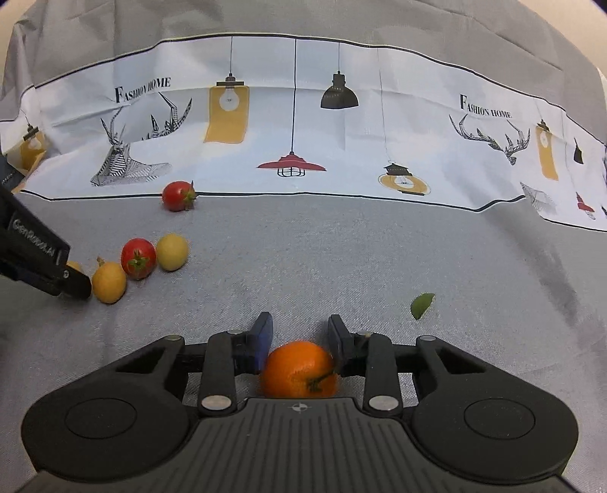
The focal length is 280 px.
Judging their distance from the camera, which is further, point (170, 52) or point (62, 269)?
point (170, 52)

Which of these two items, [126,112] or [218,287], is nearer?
[218,287]

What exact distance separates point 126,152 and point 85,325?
11.21 inches

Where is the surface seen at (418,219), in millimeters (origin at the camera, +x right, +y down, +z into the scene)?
(117, -35, 266)

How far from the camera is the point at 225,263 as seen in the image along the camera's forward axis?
20.9 centimetres

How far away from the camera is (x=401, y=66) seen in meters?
0.37

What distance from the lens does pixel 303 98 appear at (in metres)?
0.39

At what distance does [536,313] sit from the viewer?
0.571 feet

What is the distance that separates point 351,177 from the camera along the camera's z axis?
0.32 metres

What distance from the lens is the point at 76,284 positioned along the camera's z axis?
0.466ft

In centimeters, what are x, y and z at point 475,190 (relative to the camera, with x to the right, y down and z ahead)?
(22.8, -8.4, 31.5)

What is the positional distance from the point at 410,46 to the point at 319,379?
0.51 metres

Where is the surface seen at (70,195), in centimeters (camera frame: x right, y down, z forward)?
(-30.0, -7.6, 27.5)

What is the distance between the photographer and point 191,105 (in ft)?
1.20

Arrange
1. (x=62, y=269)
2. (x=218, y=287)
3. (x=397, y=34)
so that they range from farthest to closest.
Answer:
1. (x=397, y=34)
2. (x=218, y=287)
3. (x=62, y=269)

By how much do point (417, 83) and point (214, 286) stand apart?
0.44 meters

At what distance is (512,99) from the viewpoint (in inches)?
15.24

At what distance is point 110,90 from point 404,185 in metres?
0.49

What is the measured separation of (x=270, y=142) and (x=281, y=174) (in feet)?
0.29

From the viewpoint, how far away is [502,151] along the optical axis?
35.3 cm

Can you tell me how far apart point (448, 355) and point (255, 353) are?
6.6 cm

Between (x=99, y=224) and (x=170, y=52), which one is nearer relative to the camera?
(x=99, y=224)

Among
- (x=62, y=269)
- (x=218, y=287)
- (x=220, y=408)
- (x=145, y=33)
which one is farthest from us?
(x=145, y=33)
